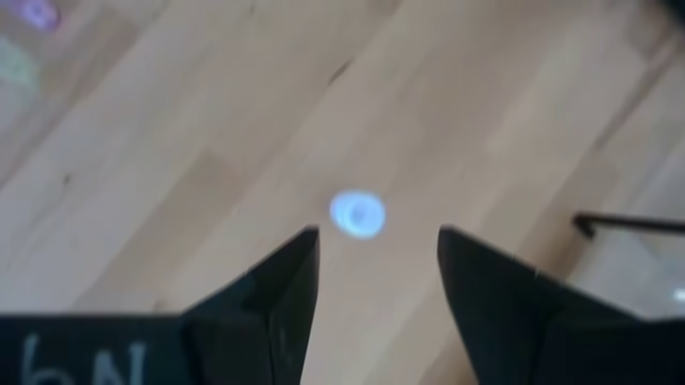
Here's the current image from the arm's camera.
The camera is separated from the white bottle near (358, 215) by 284 millimetres.
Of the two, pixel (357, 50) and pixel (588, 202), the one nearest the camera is pixel (357, 50).
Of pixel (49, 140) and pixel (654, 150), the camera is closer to pixel (49, 140).
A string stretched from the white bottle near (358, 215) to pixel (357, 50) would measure 146 millimetres.
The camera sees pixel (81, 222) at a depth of 266 millimetres.
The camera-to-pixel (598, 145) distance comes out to 353 millimetres.
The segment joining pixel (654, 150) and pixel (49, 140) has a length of 569 millimetres.
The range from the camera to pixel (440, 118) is 319 millimetres.
